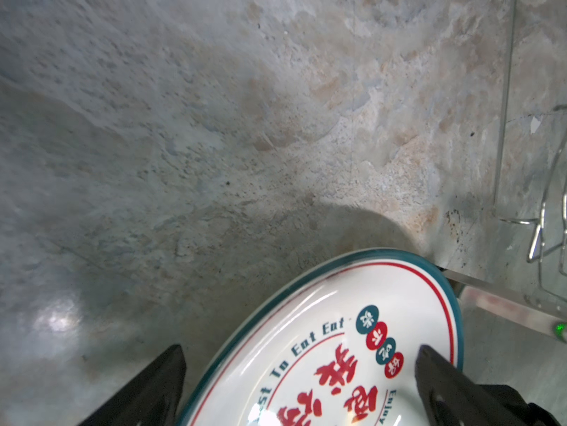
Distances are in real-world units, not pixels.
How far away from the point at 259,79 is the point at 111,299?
10.1cm

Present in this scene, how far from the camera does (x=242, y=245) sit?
0.113m

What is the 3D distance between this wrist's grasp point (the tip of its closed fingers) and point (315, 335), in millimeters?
31

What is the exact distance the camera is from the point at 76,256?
9.0 cm

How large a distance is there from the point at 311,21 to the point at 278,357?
0.484ft

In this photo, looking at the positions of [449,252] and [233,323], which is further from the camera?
[449,252]

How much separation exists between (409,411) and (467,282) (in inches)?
3.91

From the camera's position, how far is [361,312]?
5.16 inches

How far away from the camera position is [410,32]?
135 millimetres

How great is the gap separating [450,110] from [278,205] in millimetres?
141

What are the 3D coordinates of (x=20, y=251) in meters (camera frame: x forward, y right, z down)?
(0.084, -0.085, 0.012)

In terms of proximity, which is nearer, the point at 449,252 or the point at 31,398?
the point at 31,398

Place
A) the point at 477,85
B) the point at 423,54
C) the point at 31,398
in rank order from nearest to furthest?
the point at 31,398, the point at 423,54, the point at 477,85

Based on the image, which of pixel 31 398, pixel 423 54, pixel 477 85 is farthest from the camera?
pixel 477 85

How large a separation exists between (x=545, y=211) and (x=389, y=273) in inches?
10.49

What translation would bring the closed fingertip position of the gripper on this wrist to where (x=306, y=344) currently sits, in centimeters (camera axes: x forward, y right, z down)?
(2.8, 0.6, 1.0)

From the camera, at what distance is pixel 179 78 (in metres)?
0.094

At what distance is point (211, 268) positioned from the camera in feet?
0.357

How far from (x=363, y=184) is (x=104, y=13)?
12.6 cm

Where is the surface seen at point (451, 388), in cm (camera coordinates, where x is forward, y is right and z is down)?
(6.9, 5.2, 5.1)

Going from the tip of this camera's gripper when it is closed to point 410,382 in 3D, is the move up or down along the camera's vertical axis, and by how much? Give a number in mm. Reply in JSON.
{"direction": "down", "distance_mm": 64}

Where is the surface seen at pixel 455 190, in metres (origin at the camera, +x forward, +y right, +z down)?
(0.173, 0.132, -0.016)

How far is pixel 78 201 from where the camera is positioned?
88 mm

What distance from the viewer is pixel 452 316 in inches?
6.09

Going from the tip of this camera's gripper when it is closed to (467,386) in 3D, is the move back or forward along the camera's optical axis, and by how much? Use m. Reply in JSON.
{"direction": "back", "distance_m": 0.026}

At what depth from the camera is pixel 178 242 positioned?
0.102 metres

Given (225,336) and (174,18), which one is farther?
(225,336)
